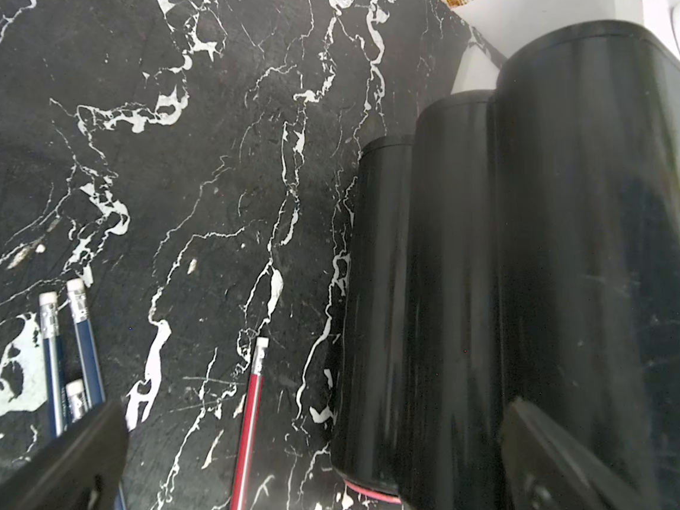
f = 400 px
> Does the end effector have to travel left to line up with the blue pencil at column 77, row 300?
yes
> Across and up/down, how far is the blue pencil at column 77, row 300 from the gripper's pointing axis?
left by 116 mm, down by 40 mm
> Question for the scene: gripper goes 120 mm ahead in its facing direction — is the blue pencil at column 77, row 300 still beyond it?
no
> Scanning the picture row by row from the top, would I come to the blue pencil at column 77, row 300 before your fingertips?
yes
